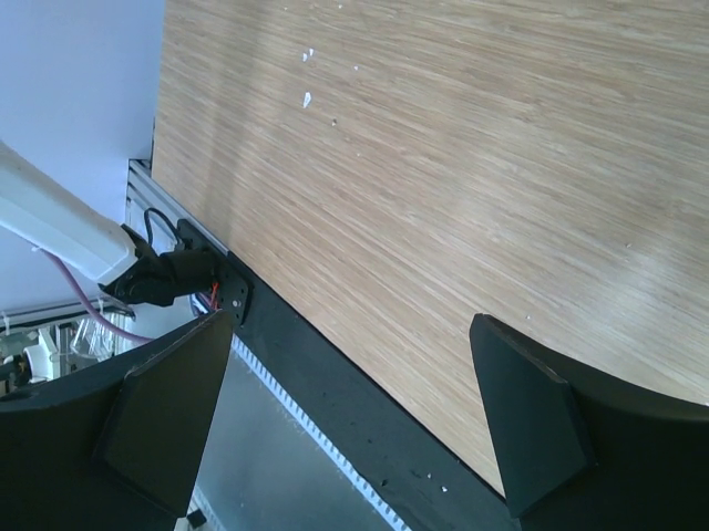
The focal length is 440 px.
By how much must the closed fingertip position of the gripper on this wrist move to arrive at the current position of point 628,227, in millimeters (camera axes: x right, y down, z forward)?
(169, -41, 113)

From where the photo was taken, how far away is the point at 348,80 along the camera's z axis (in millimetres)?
399

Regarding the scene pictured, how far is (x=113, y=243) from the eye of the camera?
1.500 ft

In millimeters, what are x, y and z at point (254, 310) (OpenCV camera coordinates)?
(-131, 58, 559)

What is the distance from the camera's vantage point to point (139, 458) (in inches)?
3.40

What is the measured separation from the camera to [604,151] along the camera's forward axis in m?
0.266

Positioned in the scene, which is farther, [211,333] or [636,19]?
[636,19]

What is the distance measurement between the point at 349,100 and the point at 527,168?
183 millimetres

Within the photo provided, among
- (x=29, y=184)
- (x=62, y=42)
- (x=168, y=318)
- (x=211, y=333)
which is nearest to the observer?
(x=211, y=333)

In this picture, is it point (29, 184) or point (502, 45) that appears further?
point (29, 184)

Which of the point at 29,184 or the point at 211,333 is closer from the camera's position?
the point at 211,333

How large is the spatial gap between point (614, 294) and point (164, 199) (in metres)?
0.644

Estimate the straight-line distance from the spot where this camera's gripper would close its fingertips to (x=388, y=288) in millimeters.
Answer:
255

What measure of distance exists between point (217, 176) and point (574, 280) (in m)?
0.458

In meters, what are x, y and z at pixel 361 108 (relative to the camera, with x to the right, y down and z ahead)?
(0.005, -0.142, 0.392)

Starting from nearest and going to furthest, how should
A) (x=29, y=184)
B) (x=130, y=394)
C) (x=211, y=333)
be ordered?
(x=130, y=394), (x=211, y=333), (x=29, y=184)

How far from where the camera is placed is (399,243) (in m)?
0.386

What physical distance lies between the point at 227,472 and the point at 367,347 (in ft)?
1.342

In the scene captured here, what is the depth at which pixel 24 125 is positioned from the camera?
64.0cm

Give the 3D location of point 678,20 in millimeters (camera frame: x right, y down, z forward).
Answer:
(175, -133, 234)

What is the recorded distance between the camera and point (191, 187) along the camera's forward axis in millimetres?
631

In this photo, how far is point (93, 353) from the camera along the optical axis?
1.084 meters

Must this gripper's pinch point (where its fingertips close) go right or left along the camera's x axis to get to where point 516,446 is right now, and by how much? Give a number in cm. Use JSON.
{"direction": "right", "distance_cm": 4.2}

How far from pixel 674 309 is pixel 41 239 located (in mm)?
509

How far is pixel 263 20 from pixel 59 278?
631 mm

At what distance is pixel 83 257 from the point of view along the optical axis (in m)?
0.441

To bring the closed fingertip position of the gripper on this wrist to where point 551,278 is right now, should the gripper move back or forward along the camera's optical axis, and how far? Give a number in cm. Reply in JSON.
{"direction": "forward", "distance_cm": 15.0}
